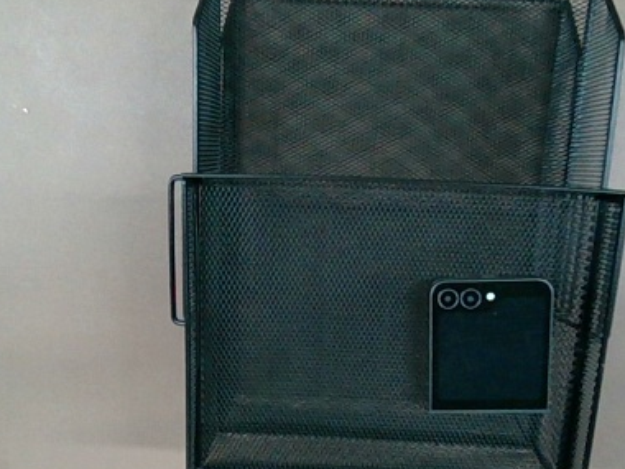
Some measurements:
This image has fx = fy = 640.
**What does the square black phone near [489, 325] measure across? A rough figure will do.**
The square black phone near [489, 325]: about 7 centimetres.

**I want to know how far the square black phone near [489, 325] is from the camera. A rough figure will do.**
Somewhere near 38 centimetres.

